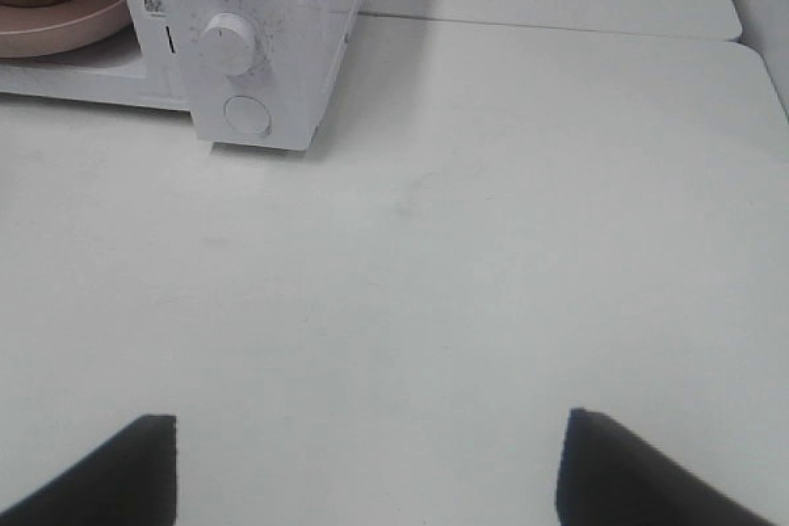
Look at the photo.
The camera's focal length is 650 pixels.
(1) To separate the round button at <230, 40> from the gripper, is it good advice to move the round button at <230, 40> toward the camera image's left?
Solution: Yes.
(2) If you had to nudge the round button at <230, 40> into the gripper's reach, which direction, right or left, in the camera frame would you nudge it?
Solution: Right.
